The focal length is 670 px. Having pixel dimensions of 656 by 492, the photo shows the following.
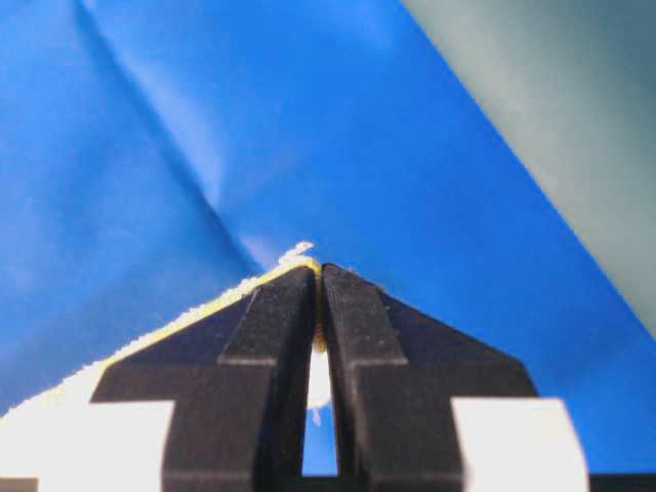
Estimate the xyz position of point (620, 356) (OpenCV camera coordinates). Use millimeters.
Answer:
(122, 41, 273)

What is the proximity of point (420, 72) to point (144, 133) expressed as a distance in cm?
13.1

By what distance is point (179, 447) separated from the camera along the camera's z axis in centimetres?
7.1

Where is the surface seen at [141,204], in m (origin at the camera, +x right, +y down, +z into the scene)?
(-0.080, -0.022, 0.293)

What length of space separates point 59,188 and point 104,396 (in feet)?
0.79

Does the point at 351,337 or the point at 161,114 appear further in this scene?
the point at 161,114

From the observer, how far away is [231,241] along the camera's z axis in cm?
28.7

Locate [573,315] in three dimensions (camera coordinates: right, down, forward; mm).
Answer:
(104, 25, 277)

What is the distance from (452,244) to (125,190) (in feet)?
0.48

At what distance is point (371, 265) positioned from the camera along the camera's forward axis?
11.13 inches

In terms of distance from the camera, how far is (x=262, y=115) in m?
0.31

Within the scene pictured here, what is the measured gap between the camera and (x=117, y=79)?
313 mm

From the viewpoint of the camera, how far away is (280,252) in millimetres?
285

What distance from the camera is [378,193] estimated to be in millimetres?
293

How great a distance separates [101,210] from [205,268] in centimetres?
5.4

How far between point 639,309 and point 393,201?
0.11 meters

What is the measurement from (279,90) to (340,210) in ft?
0.22

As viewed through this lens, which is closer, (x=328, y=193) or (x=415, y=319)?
(x=415, y=319)

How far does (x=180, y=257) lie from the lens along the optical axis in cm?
28.5

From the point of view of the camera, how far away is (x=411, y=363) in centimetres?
8.8
